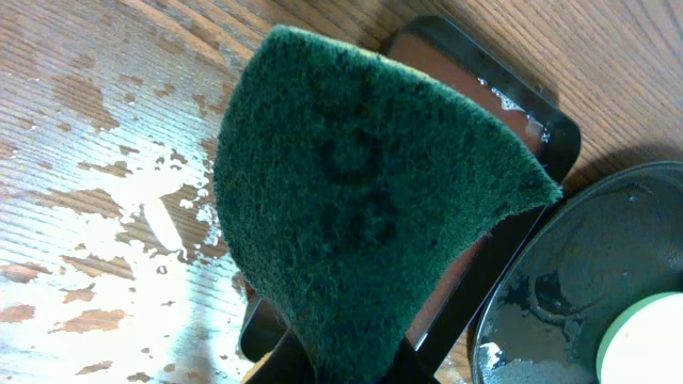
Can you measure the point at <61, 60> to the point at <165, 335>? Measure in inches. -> 8.1 in.
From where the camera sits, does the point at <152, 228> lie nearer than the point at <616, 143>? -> Yes.
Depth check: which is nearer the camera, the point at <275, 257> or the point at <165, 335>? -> The point at <275, 257>.
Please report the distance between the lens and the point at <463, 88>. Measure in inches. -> 10.6 in.
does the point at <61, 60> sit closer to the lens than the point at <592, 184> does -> Yes.
